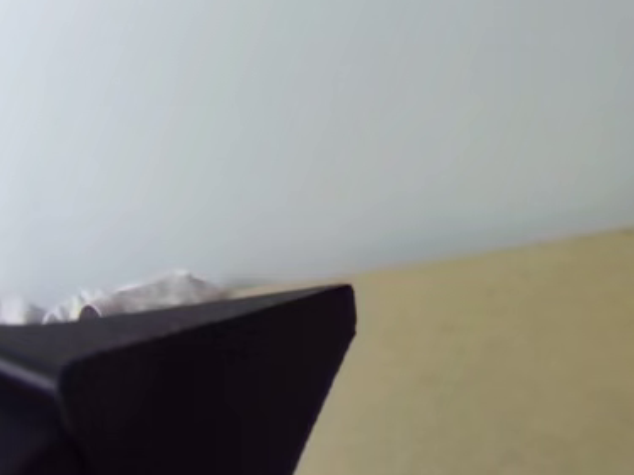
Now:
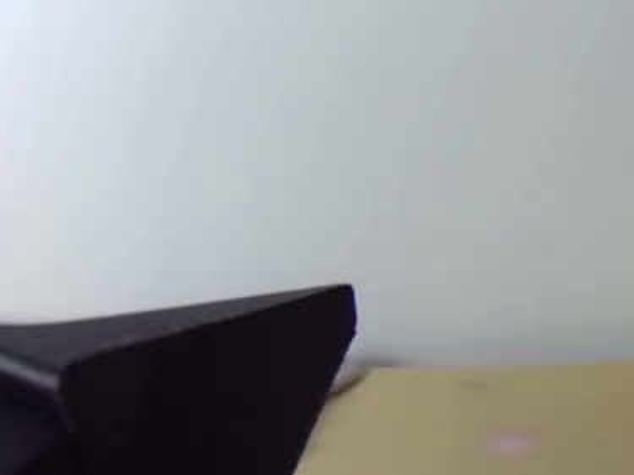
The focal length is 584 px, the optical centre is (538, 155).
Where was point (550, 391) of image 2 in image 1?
[409, 287]
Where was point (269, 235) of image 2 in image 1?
[121, 167]
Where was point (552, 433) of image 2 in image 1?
[410, 324]
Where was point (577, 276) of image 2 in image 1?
[428, 170]
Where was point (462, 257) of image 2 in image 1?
[309, 163]
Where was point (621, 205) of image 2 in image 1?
[465, 91]
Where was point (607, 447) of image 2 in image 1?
[469, 330]
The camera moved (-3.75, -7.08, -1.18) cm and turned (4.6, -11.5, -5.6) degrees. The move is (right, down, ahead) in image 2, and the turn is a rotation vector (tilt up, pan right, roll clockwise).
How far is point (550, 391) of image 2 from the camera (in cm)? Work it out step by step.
Match in image 1: (409, 287)
Lens distortion: too large to triangulate
Depth ~ 51.6 cm
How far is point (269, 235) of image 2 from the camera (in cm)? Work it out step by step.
Match in image 1: (121, 167)
Lens distortion: too large to triangulate
Depth ~ 58.7 cm
